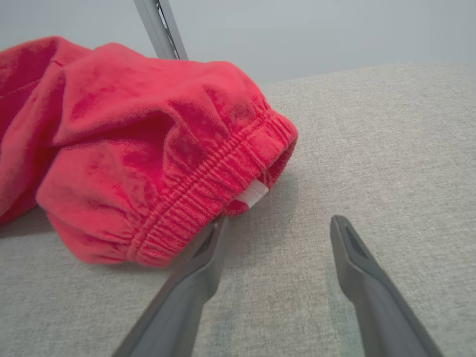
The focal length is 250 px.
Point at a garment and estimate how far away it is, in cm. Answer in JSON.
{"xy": [107, 134], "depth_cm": 9.5}
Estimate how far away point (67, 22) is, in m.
0.50
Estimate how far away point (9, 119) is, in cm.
13.2
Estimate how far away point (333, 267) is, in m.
0.12
